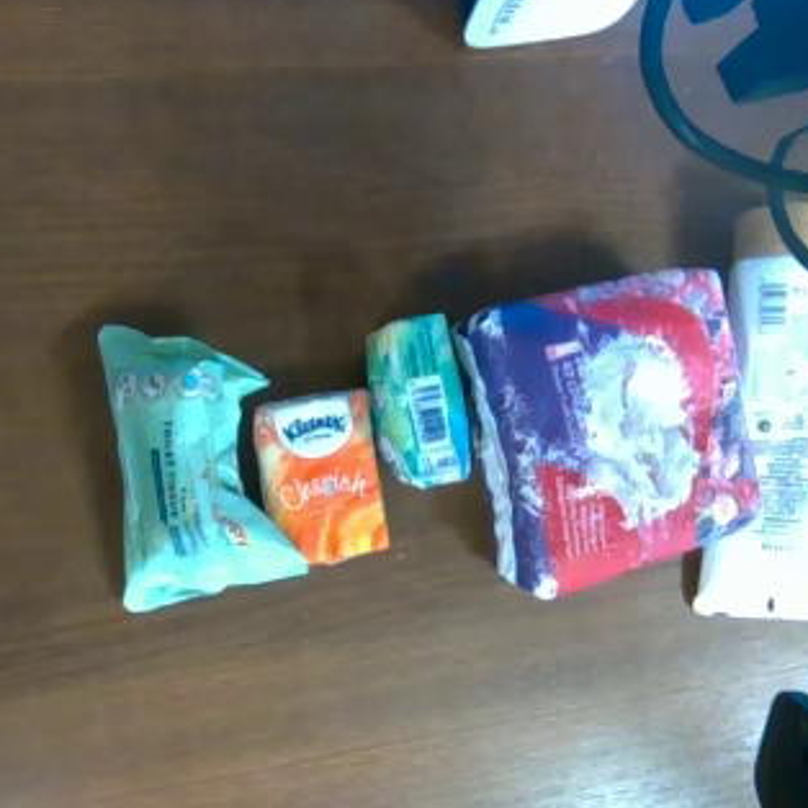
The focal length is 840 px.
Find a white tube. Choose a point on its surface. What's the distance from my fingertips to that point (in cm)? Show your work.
Where the fingertips would meet: at (344, 744), depth ~ 9.5 cm
White tube: at (770, 575), depth ~ 43.3 cm
Forward = object depth - fingertip depth = 43.3 - 9.5 = 33.8 cm
Right of the fingertips ~ 21.8 cm
Down from the fingertips ~ 3.2 cm
Distance = sqrt(forward**2 + right**2 + down**2) = sqrt(33.8**2 + 21.8**2 + 3.2**2) = 40.3 cm
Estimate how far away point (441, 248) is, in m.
0.42
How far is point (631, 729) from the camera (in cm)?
44.7
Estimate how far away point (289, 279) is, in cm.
40.2
